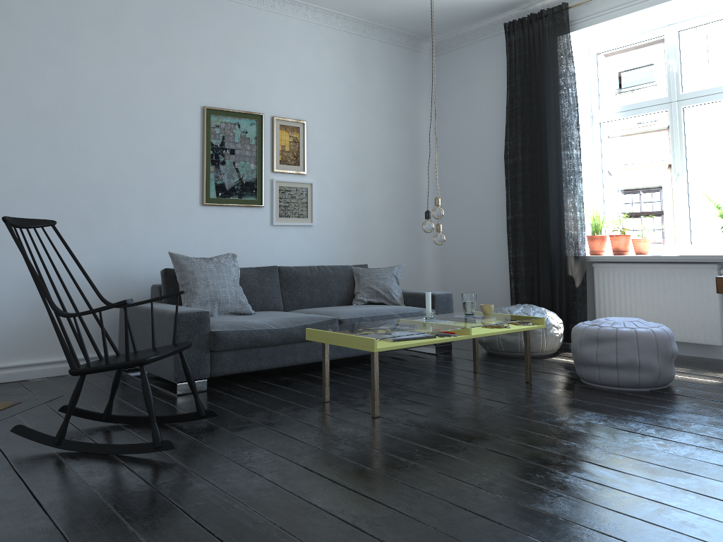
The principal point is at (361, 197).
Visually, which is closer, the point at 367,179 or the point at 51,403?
the point at 51,403

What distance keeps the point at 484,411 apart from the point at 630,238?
3049 millimetres

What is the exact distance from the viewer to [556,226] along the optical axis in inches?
214

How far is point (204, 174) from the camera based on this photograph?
198 inches

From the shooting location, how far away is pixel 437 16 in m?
6.06

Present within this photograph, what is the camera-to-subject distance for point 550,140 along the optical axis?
5526 mm

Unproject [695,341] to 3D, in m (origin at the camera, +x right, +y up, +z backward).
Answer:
(2.50, -1.08, -4.65)

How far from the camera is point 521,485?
7.14ft

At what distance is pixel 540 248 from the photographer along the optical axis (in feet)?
18.2

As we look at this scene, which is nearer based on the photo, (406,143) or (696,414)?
(696,414)

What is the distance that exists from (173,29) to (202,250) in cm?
179

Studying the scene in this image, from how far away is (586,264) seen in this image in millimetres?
5481

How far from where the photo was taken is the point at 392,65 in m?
6.46

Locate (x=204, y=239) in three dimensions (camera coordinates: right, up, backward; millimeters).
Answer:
(-1267, -344, -5015)

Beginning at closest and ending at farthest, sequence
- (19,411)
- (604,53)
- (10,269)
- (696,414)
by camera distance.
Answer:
1. (696,414)
2. (19,411)
3. (10,269)
4. (604,53)

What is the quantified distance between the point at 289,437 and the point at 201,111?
10.1ft

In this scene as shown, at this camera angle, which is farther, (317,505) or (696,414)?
(696,414)

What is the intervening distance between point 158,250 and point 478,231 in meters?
3.15

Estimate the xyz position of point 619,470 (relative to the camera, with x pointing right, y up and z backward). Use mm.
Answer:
(962, -1020, -2318)

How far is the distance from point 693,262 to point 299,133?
342 cm

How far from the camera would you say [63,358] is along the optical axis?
4282 mm

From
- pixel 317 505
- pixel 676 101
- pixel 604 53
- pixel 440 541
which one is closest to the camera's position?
pixel 440 541

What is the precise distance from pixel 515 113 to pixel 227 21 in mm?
2738
